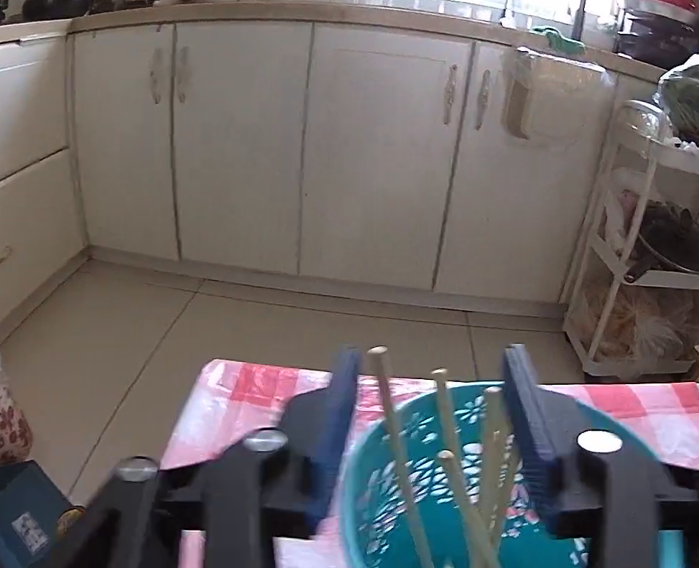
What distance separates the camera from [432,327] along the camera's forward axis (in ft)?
3.914

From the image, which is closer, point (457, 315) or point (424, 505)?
point (424, 505)

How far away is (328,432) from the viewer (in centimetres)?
8.6

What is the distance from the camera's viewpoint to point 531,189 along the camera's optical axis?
1014 millimetres

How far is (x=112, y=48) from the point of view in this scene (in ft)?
3.130

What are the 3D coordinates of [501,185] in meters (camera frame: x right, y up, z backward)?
(0.371, 0.241, -1.019)

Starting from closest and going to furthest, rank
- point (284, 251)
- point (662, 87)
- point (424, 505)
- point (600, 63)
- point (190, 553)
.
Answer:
1. point (424, 505)
2. point (190, 553)
3. point (662, 87)
4. point (600, 63)
5. point (284, 251)

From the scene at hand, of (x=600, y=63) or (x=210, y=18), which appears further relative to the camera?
(x=210, y=18)

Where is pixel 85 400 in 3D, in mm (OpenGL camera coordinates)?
(-618, -274, -865)

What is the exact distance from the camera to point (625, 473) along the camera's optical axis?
6.0 cm

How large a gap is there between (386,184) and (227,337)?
562 mm

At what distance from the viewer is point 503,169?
3.273 ft

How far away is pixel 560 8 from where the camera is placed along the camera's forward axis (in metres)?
1.221

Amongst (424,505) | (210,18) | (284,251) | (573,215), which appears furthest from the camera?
(284,251)

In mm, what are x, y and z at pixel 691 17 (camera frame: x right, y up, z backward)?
(985, 788, -833)

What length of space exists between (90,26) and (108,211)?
0.556 meters

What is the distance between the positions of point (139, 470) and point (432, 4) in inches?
62.44

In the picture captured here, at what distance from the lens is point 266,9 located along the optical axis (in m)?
0.881

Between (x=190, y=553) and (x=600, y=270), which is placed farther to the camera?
(x=600, y=270)

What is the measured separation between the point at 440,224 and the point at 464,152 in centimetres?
19.8

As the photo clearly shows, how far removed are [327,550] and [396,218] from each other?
0.927 metres

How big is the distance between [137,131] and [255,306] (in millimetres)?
592

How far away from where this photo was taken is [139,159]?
1.115m
